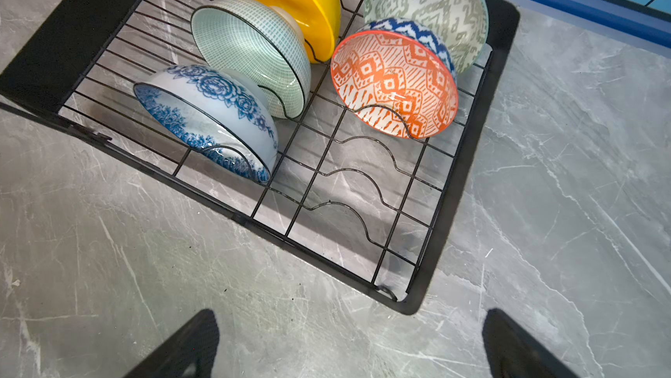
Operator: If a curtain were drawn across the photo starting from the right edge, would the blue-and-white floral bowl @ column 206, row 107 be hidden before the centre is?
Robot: no
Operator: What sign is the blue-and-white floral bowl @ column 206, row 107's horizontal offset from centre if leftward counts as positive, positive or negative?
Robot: positive
